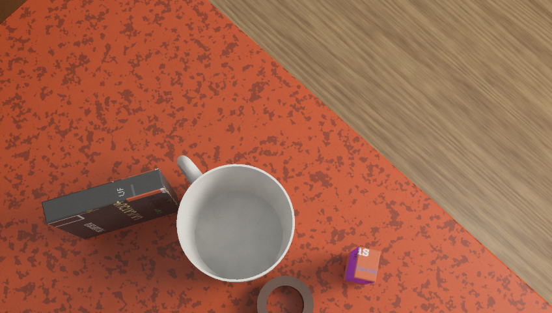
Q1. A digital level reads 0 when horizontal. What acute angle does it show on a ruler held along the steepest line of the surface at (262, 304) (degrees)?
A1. 0

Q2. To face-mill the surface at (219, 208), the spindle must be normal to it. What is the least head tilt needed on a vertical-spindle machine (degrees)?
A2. 0

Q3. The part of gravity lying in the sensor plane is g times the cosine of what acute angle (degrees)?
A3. 77

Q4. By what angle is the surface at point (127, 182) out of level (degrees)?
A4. 0

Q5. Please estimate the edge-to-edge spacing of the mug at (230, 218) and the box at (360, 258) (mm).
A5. 55

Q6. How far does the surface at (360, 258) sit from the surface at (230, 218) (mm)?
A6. 127

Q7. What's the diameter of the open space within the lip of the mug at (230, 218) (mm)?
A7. 87

